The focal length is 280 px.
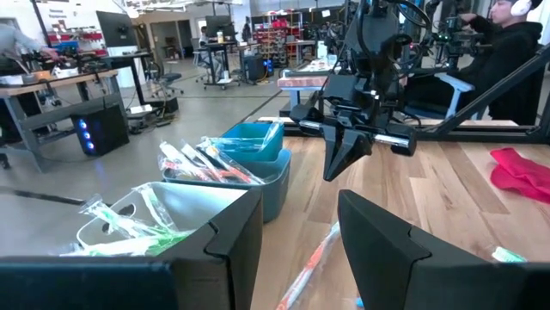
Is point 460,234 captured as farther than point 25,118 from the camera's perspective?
No

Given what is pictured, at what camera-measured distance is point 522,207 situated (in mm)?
433

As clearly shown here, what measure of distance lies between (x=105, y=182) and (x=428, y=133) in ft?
8.81

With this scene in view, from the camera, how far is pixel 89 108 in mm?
3190

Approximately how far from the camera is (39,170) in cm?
286.3

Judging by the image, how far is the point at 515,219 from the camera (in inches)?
16.10

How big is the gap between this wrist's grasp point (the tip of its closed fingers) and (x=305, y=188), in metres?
0.43

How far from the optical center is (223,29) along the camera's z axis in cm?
500.7

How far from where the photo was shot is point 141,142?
343.1 centimetres

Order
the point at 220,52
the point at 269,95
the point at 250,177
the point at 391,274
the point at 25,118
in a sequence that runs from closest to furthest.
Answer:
the point at 391,274 < the point at 250,177 < the point at 25,118 < the point at 269,95 < the point at 220,52

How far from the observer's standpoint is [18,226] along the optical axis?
1.97 m

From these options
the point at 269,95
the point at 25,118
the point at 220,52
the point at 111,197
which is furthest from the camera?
the point at 220,52

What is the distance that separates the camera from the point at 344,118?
392 mm

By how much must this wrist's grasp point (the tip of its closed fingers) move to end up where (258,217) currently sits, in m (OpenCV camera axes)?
(-0.016, 0.000, -0.022)

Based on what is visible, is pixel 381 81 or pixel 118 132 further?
pixel 118 132

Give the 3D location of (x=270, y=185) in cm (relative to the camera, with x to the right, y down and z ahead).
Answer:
(-1.0, 4.1, 41.3)

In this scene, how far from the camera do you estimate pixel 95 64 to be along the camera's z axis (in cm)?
330.2

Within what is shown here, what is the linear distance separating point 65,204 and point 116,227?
240.6 centimetres

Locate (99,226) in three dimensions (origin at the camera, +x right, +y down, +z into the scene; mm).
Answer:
(-220, 85, 341)

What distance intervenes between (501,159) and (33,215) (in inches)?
110.74

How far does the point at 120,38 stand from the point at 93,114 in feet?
4.37

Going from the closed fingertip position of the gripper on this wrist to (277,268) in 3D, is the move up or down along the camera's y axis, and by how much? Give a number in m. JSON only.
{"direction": "down", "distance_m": 0.124}

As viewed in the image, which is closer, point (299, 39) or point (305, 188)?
point (305, 188)

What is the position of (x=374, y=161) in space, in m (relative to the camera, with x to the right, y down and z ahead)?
(0.218, 0.009, 0.622)

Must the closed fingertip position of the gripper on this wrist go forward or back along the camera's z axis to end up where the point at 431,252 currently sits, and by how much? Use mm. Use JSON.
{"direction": "back", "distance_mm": 49}

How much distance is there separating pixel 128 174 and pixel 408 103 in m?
2.46

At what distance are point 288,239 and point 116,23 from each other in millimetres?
4331
